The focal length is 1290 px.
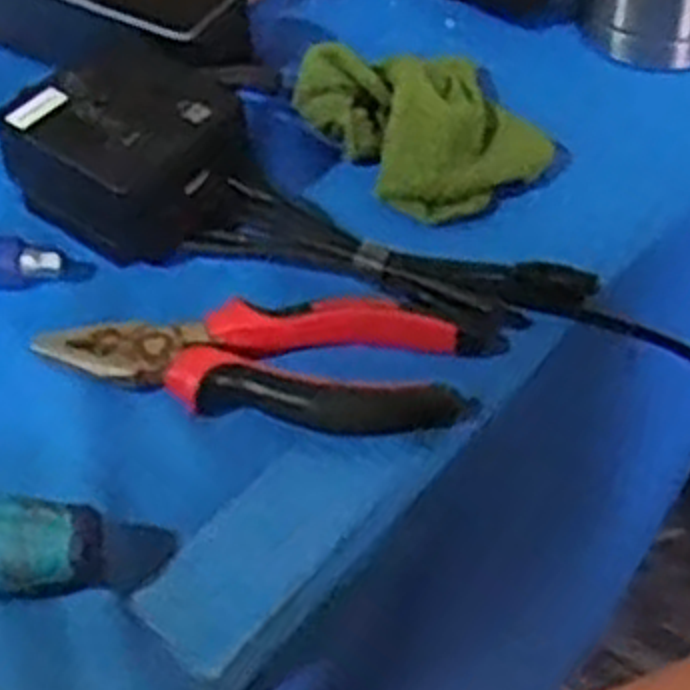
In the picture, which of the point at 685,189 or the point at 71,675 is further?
the point at 685,189

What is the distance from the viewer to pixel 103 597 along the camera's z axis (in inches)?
17.06

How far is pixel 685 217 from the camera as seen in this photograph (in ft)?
2.116

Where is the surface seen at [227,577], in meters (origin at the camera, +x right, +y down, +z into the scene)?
(-0.039, 0.077, 0.436)

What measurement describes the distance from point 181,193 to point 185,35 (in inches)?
3.03

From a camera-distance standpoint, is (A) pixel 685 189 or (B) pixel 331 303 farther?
(A) pixel 685 189

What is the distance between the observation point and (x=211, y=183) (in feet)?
1.753

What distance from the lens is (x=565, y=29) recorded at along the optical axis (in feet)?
2.063

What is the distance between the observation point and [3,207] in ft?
1.790

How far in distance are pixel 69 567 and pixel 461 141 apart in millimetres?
248

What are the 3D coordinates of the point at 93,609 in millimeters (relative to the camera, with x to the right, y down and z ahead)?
(-82, 86, 432)

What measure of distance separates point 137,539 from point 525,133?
0.254 meters

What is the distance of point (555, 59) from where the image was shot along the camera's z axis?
621 mm

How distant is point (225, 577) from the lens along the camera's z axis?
436mm

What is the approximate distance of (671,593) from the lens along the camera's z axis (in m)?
1.045

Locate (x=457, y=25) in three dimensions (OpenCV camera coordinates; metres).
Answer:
(0.056, -0.160, 0.639)

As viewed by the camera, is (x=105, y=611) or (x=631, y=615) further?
(x=631, y=615)

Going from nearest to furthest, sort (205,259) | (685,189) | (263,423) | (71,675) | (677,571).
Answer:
1. (71,675)
2. (263,423)
3. (205,259)
4. (685,189)
5. (677,571)

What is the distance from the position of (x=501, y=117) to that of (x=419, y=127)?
4.9cm

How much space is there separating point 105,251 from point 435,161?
14.3 cm

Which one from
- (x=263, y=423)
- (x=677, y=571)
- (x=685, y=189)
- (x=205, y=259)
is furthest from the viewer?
(x=677, y=571)

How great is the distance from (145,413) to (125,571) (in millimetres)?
67

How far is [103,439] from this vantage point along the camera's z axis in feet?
1.564
